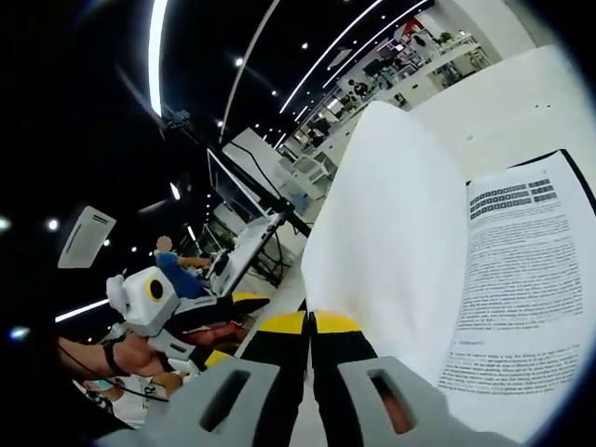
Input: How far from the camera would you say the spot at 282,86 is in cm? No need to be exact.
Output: Approximately 401 cm
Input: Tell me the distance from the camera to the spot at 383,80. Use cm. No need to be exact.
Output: Approximately 388 cm
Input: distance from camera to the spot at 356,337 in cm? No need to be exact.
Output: Approximately 8 cm
